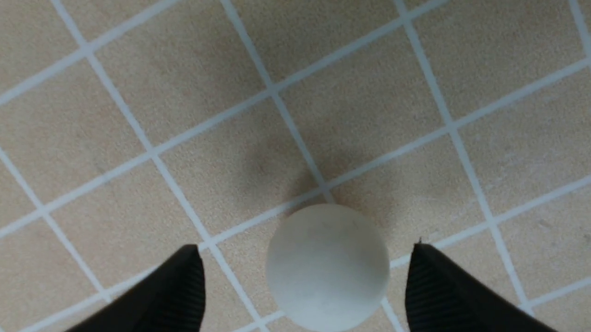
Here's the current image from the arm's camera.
lens-to-point 478,125 distance	0.141 m
farther item, point 540,315 vs point 194,94	Point 540,315
distance camera to point 202,205	0.152 m
range point 573,229 to point 194,94	0.143 m
